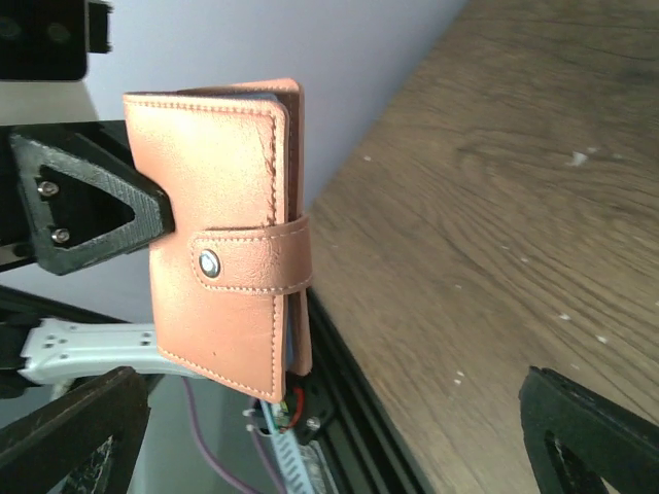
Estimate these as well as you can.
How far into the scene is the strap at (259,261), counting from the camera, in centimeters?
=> 12.5 cm from the camera.
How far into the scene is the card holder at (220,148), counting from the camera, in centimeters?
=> 12.4 cm from the camera.
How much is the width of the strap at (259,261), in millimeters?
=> About 21 mm across.
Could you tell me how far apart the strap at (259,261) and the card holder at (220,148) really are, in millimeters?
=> The distance is about 37 mm.
